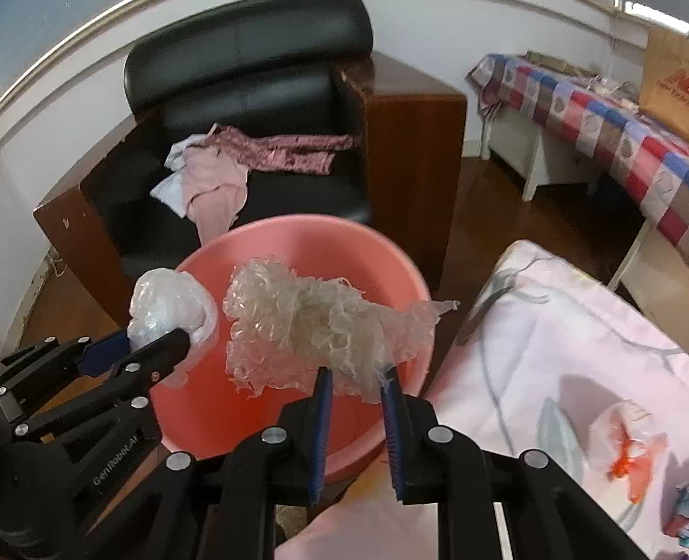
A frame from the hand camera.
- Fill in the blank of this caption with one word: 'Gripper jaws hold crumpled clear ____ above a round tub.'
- Plastic
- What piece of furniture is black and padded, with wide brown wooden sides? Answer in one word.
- Armchair
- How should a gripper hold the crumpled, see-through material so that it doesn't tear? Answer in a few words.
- Gently, without yanking it
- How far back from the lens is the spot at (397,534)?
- About 13.8 centimetres.
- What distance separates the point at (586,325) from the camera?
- The point at (586,325) sits about 20.6 centimetres away.
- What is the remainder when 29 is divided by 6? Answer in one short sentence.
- The remainder is 5.
